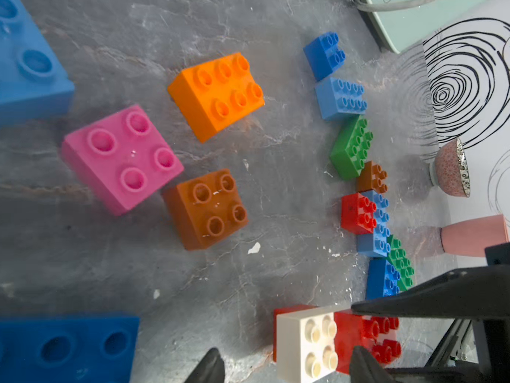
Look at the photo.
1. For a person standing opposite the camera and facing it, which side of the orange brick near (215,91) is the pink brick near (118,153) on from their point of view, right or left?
right
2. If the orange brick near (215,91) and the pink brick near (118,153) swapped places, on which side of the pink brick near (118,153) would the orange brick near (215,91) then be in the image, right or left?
left
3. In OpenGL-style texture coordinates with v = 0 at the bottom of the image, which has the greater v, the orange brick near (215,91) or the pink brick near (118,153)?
the orange brick
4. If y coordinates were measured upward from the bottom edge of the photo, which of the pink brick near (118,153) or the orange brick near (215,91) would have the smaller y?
the pink brick
